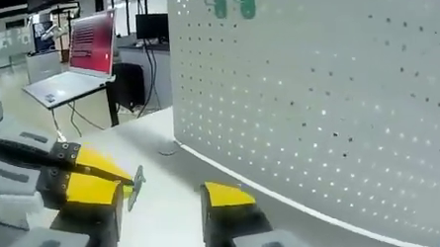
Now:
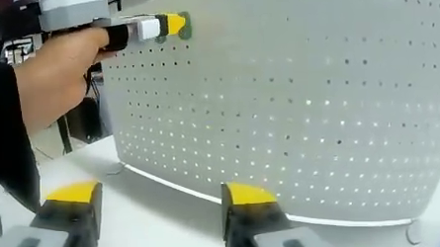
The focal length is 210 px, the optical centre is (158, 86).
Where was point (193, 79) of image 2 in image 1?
[279, 65]
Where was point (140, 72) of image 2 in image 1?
[217, 48]
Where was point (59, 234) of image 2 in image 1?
on the gripper
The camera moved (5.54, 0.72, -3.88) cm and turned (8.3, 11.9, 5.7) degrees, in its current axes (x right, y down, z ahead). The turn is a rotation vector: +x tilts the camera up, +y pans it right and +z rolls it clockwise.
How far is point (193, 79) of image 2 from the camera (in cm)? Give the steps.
In image 1: (279, 65)
Lens distortion: too large to triangulate
Depth ≈ 32.4 cm
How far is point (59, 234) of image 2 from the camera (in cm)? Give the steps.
In image 1: it moves with the camera, so can't triangulate
Depth ≈ 5.6 cm
